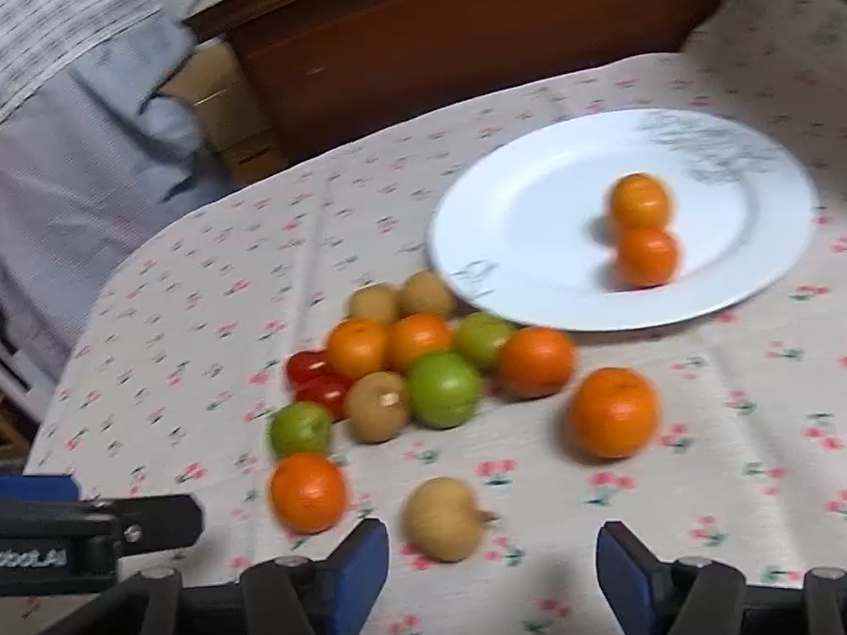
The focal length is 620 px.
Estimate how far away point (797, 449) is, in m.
0.199
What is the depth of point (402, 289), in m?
0.298
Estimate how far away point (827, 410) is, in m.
0.205
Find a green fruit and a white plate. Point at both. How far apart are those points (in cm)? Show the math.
Green fruit: pixel (444, 383), depth ≈ 24.2 cm
White plate: pixel (518, 238), depth ≈ 32.0 cm
Difference in the image plane ≈ 8.5 cm
Depth difference = 32.0 - 24.2 = 7.8 cm
Distance = √(difference in the image plane² + depth difference²) = √(8.5² + 7.8²) = 11.5 cm
